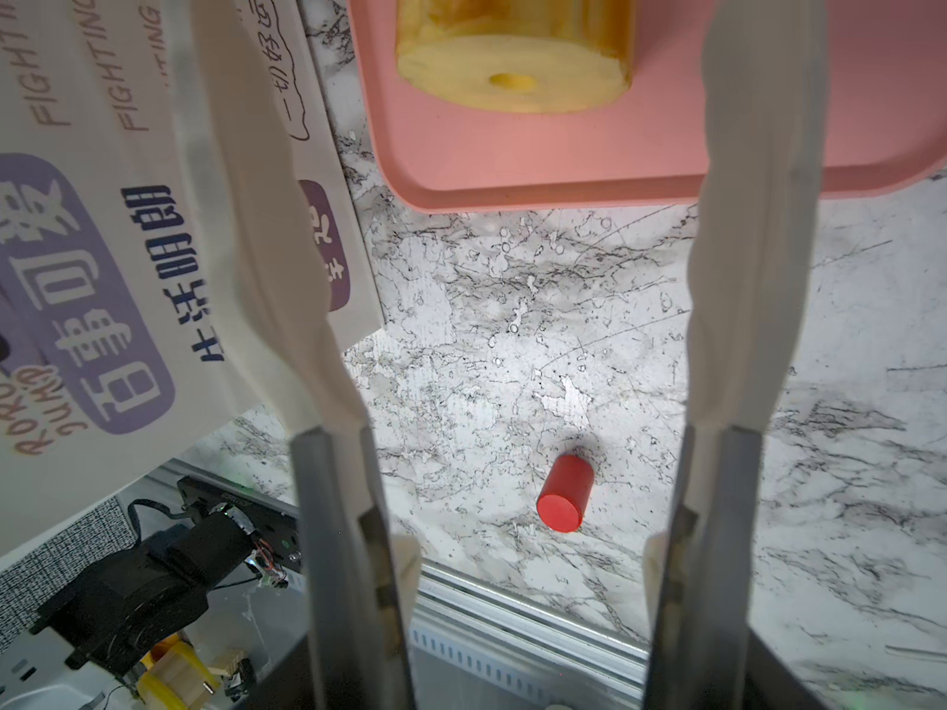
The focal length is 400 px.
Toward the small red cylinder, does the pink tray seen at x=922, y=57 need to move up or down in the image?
down

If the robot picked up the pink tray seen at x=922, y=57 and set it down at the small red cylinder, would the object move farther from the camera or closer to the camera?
farther

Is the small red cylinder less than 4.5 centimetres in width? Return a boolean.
true

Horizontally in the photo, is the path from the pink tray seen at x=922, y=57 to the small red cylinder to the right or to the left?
left

